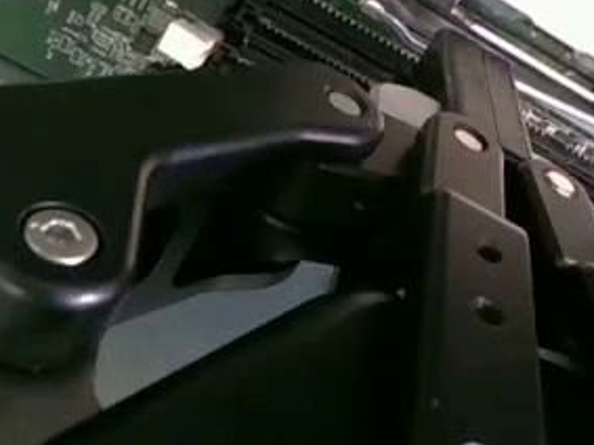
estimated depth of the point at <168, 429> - 6.7 centimetres.
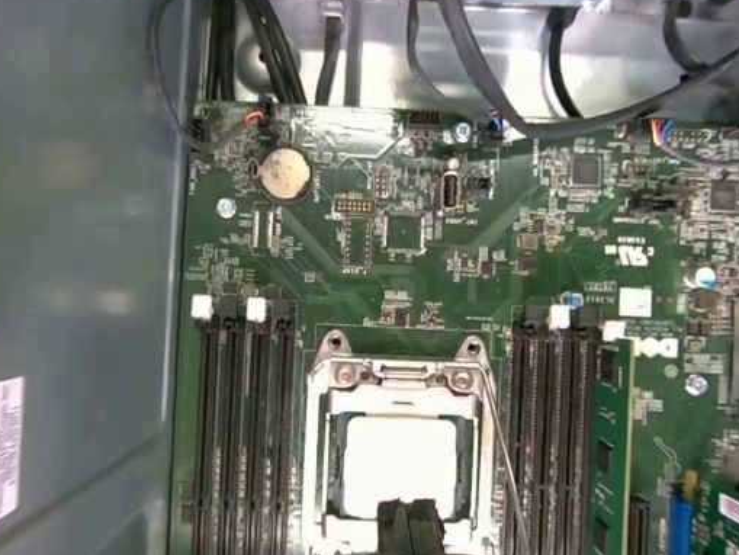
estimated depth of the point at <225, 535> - 22.6 centimetres.
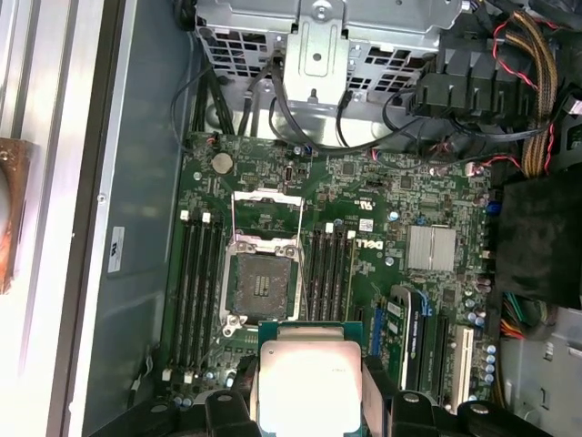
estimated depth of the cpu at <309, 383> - 14.7 centimetres.
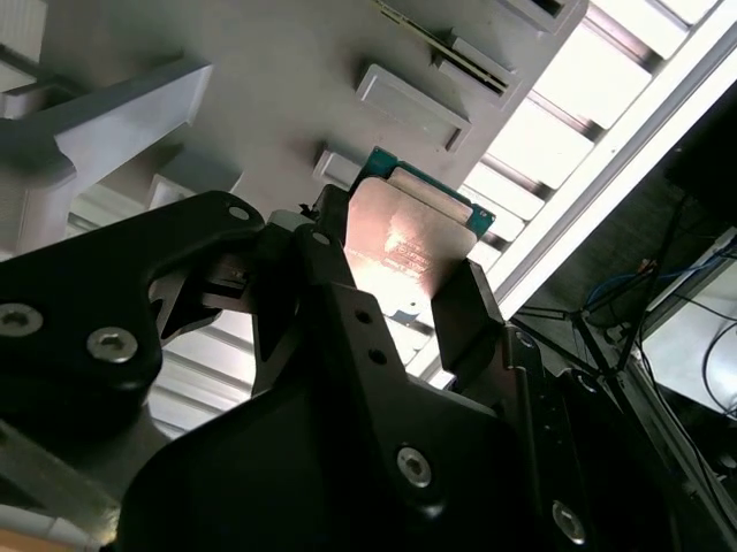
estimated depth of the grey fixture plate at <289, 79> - 22.6 centimetres.
